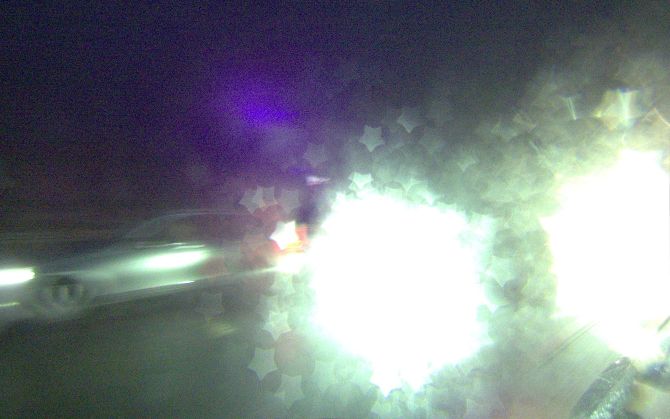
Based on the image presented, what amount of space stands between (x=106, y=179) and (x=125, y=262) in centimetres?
4454

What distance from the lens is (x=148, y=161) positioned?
151ft

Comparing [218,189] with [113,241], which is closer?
[113,241]

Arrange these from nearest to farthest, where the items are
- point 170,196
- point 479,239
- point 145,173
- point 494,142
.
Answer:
point 479,239
point 170,196
point 145,173
point 494,142

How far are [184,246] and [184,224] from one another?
1.08 feet

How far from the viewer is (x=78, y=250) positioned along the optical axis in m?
4.71

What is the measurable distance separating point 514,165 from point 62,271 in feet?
217

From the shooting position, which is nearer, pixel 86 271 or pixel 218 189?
pixel 86 271

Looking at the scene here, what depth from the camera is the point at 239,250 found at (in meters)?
5.86

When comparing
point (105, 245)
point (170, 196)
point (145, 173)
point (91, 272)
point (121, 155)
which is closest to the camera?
point (91, 272)

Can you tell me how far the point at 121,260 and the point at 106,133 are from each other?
4620cm

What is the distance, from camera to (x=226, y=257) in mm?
5715

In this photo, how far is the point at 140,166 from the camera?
149 ft

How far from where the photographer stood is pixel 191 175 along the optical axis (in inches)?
1218

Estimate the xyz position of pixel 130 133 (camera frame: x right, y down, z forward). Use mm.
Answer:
(-25026, -8656, 43287)

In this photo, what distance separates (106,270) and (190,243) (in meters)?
1.11

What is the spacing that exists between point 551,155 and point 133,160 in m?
81.8

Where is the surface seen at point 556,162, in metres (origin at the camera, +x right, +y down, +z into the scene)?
(48.14, -8.72, 73.74)

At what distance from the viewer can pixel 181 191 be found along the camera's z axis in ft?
96.5

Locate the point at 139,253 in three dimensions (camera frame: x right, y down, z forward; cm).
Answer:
(-271, 66, 492)

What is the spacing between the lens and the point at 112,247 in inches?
190

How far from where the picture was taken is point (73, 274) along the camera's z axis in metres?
4.54

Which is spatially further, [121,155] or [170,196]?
[121,155]
